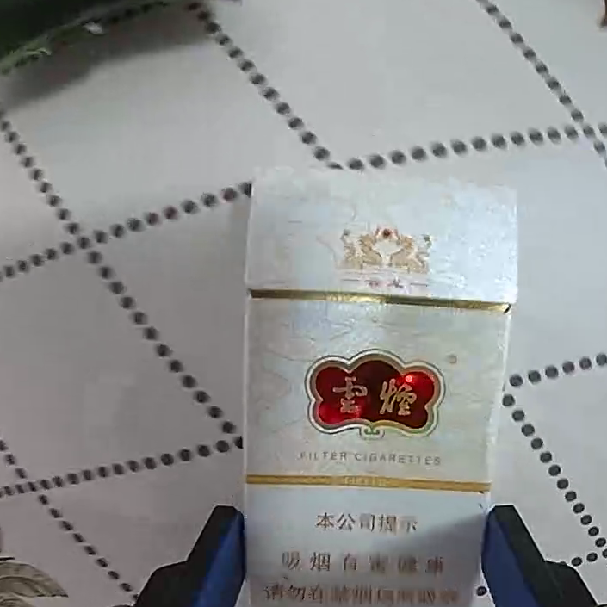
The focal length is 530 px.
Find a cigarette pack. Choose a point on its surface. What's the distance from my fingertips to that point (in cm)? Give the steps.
Where the fingertips would meet: pixel (360, 513), depth ≈ 13.1 cm
Cigarette pack: pixel (377, 412), depth ≈ 10.0 cm
Forward = object depth - fingertip depth = 10.0 - 13.1 = -3.1 cm
Right of the fingertips ≈ 0.3 cm
Down from the fingertips ≈ -2.8 cm
Distance = √(forward² + right² + down²) = √((-3.1)² + 0.3² + (-2.8)²) = 4.2 cm
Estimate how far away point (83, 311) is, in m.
0.10
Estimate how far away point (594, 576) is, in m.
0.12
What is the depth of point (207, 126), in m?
0.10
